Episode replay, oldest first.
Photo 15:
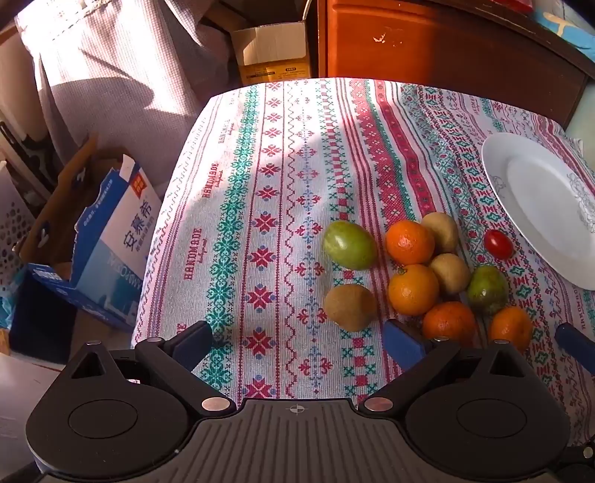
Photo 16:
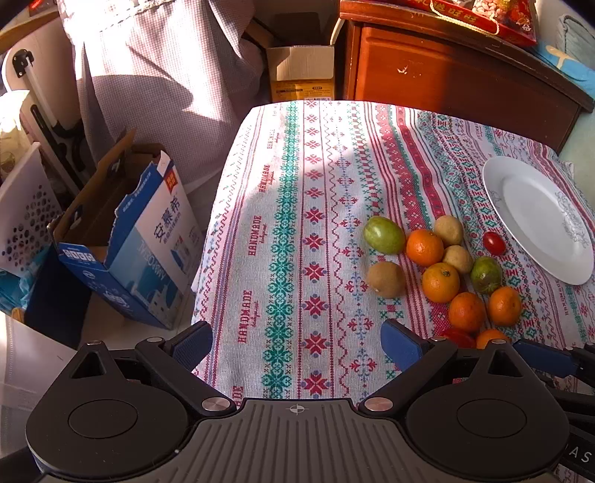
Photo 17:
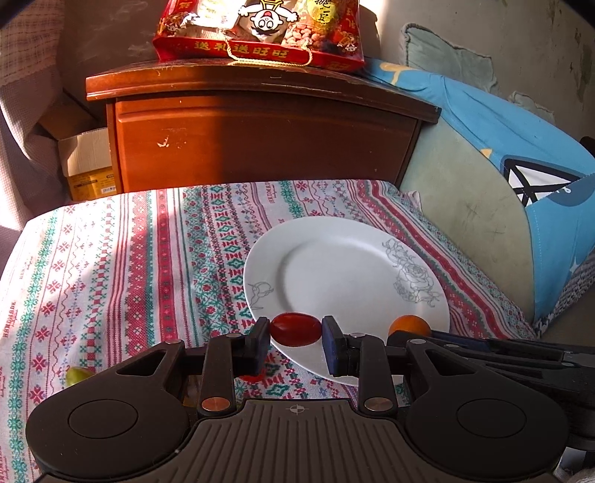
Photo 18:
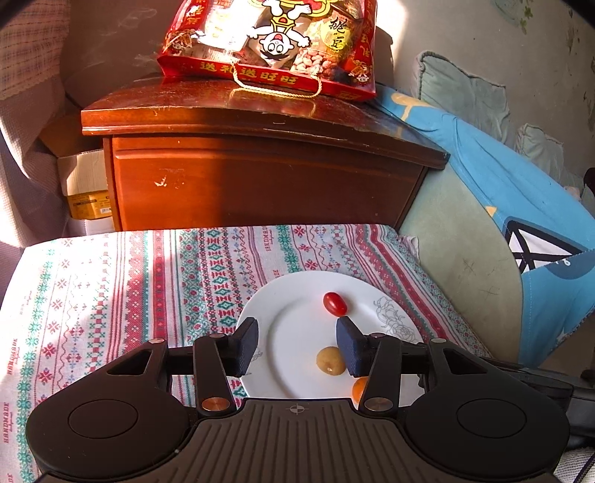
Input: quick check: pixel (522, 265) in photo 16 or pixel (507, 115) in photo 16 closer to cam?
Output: pixel (522, 265) in photo 16
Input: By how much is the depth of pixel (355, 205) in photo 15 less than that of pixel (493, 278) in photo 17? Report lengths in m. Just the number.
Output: 0.11
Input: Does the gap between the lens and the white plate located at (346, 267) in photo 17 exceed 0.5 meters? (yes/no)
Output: No.
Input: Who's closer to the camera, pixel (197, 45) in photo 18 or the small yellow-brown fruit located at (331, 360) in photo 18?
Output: small yellow-brown fruit located at (331, 360) in photo 18
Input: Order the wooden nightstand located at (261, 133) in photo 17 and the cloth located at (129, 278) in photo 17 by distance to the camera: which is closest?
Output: cloth
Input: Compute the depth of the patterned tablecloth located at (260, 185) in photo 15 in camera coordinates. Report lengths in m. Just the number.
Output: 0.22
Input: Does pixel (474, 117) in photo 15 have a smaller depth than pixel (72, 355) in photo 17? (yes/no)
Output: No.
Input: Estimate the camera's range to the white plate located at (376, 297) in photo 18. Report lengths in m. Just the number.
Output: 0.32
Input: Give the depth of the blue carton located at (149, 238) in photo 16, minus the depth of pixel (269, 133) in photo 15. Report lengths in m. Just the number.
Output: 0.15
